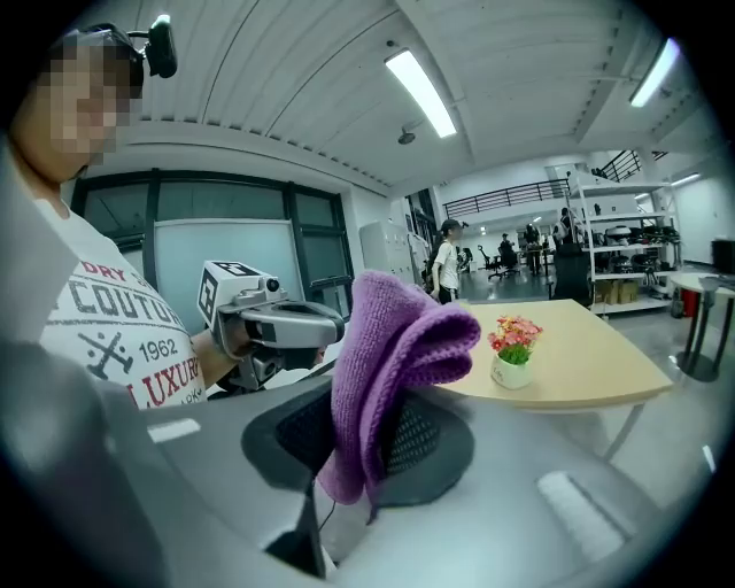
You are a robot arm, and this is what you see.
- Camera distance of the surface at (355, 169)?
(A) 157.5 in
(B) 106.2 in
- B
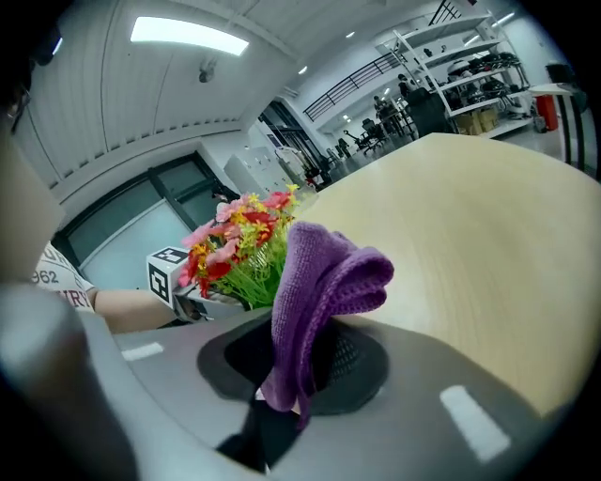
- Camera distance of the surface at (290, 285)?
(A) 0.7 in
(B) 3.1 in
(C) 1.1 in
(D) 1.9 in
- B
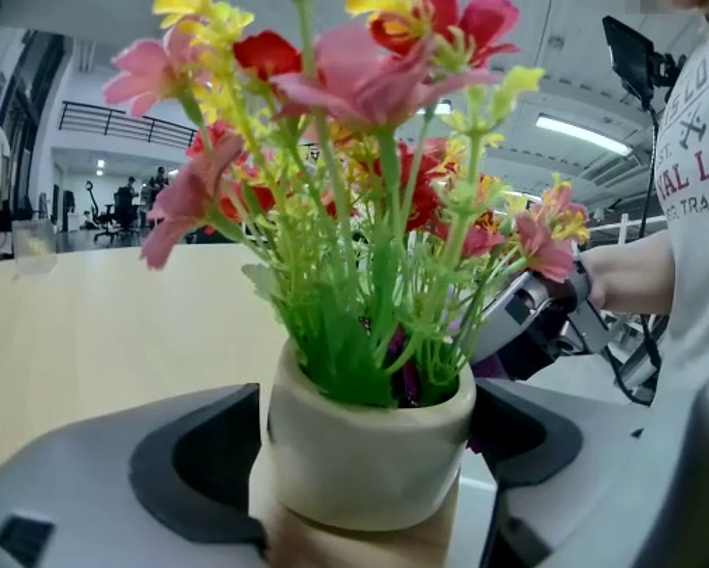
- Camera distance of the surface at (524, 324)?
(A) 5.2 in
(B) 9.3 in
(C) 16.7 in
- A
